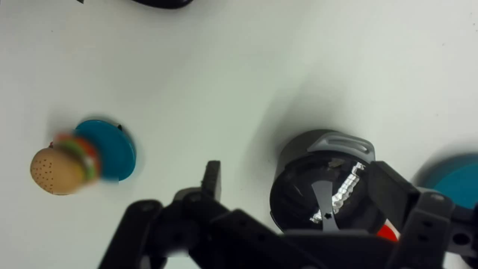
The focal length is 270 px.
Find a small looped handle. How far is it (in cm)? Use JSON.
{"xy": [336, 141], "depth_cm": 25.4}
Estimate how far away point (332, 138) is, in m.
0.254
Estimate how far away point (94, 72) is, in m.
0.361
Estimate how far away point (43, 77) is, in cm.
37.8
